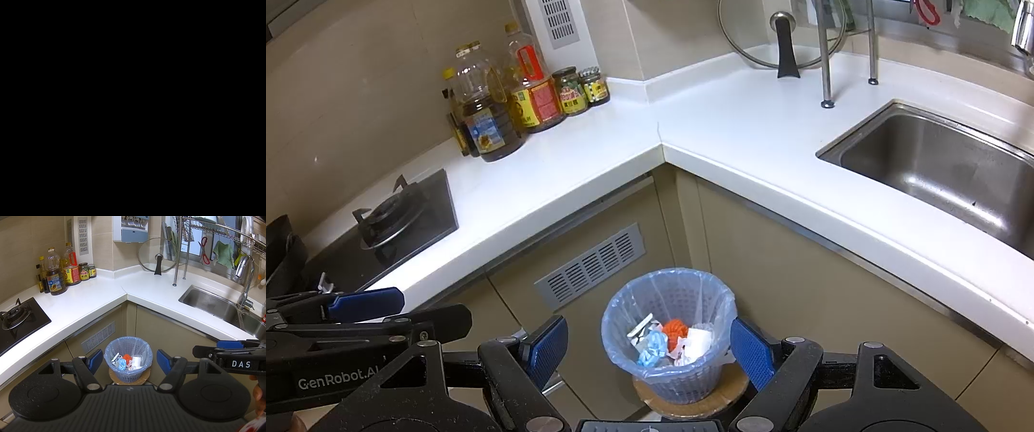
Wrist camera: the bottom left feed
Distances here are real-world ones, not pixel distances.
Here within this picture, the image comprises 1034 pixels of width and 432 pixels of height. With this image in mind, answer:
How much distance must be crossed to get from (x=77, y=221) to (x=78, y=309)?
655 millimetres

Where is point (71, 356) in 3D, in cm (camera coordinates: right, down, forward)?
(-26.2, 15.5, 49.6)

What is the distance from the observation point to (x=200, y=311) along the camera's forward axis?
1.663 feet

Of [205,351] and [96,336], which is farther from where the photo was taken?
[96,336]

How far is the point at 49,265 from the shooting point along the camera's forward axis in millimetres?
538

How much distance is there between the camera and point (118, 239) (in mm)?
619

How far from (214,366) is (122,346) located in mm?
667

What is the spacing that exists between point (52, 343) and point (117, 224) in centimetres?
70.6

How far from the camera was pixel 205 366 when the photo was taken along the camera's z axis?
0.254ft

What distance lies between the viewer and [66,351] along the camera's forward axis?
0.466 meters

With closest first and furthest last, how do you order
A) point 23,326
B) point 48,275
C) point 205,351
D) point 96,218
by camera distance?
point 205,351
point 23,326
point 48,275
point 96,218

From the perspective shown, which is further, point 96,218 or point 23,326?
point 96,218

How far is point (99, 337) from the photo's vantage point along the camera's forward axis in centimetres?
61.6

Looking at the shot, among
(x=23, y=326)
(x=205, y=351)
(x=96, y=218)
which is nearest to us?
(x=205, y=351)

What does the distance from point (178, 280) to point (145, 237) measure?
1.342 feet

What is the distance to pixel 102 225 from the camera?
0.626 meters

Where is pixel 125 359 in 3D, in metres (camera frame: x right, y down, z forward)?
(-0.025, 0.214, 0.685)

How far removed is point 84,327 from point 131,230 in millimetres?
648

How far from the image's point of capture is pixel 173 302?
566mm

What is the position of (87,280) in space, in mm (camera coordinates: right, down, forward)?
(-300, -287, 807)

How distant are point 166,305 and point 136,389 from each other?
1.689 ft

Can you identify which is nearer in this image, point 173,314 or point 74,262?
point 173,314

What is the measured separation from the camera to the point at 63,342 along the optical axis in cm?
43.8
